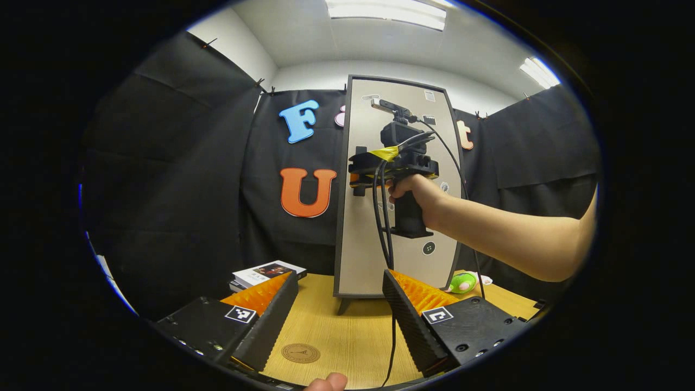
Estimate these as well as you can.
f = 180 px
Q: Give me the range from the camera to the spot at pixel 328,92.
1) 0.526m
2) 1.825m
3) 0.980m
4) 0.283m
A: 3
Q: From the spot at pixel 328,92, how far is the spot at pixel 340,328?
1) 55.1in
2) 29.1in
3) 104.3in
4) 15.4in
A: 1
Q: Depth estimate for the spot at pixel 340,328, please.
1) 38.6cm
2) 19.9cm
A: 1
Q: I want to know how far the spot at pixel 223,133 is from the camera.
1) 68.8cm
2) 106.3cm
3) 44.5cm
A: 1
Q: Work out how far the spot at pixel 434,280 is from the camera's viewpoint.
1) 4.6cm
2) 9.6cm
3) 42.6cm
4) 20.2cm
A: 3
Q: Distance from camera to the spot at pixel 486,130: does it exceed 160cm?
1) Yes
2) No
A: 2
